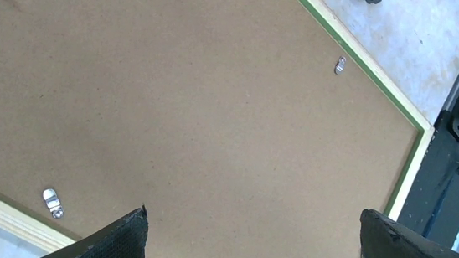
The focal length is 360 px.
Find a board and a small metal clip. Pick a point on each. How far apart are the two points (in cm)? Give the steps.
Board: at (111, 89), depth: about 28.3 cm
Small metal clip: at (49, 197), depth: about 26.2 cm
Offset in the image plane: about 9.1 cm
Depth offset = 28.3 - 26.2 = 2.1 cm
Straight-line distance = sqrt(offset in the image plane^2 + depth offset^2) = sqrt(9.1^2 + 2.1^2) = 9.3 cm
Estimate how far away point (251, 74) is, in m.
0.343
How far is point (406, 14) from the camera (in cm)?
47.0
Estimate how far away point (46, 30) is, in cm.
26.2
